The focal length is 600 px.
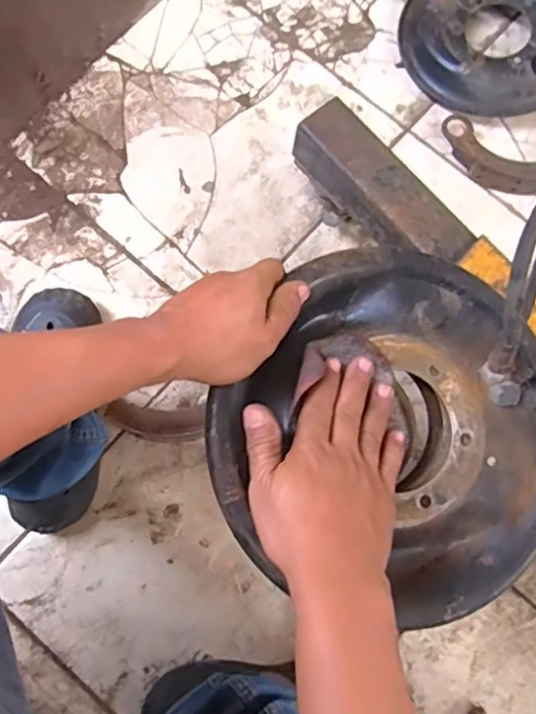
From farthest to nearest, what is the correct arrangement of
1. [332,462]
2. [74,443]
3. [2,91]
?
[2,91]
[74,443]
[332,462]

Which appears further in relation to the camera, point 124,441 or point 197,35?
point 197,35

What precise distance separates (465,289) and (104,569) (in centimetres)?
50.4

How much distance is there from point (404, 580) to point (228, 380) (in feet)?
0.637

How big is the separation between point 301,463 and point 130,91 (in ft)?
2.254

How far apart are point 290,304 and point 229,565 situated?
1.319 feet

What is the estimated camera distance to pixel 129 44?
873 mm

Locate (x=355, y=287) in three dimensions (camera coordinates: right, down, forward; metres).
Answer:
(0.067, -0.053, 0.459)

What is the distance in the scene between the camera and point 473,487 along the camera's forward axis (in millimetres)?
444

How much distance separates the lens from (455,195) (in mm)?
803

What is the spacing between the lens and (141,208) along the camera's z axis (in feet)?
2.634

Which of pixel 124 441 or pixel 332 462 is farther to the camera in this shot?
pixel 124 441

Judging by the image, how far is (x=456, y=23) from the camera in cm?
86.7

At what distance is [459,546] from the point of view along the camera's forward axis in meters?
0.443

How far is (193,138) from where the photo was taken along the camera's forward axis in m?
0.838

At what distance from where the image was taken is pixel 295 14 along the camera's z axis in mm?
900

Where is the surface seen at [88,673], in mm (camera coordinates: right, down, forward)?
(-199, 351, 653)

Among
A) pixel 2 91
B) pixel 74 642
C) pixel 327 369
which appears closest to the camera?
pixel 327 369

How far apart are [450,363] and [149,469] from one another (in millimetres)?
404

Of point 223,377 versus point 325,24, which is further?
point 325,24

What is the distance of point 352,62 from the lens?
0.881m

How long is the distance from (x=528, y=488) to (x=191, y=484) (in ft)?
1.290

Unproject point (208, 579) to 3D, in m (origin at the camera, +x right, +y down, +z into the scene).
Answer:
(-0.070, 0.258, 0.690)
